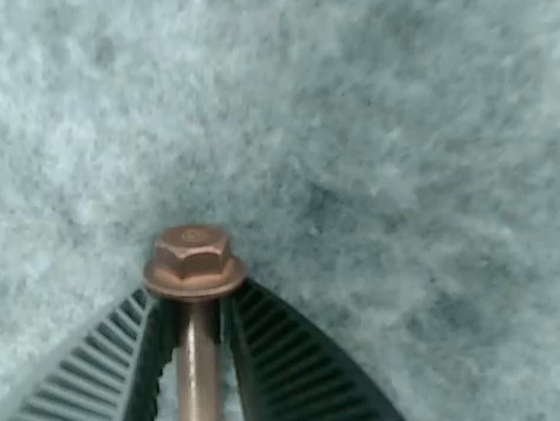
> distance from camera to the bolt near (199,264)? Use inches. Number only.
4.4
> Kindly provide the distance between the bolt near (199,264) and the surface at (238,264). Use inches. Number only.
0.4
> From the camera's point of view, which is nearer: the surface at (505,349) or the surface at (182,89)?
surface at (182,89)
